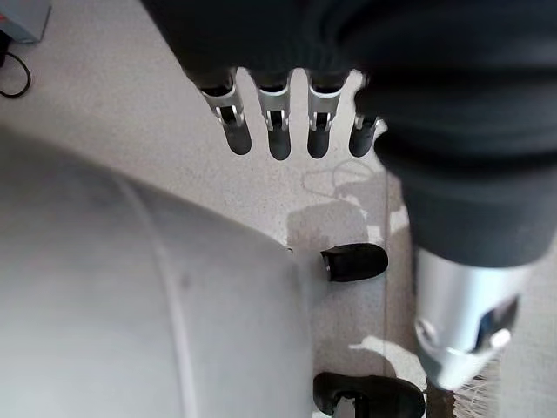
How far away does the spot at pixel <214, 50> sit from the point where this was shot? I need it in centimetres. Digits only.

8.0

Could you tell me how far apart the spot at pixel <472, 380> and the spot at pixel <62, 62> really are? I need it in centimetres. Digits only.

103.4

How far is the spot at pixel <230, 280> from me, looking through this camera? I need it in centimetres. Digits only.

15.7

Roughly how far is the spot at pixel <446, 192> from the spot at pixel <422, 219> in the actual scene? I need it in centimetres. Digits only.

1.5

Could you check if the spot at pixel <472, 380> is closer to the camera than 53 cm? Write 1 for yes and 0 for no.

1

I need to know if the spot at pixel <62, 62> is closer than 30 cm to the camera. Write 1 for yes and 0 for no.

0

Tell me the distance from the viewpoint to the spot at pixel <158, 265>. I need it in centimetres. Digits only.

11.8

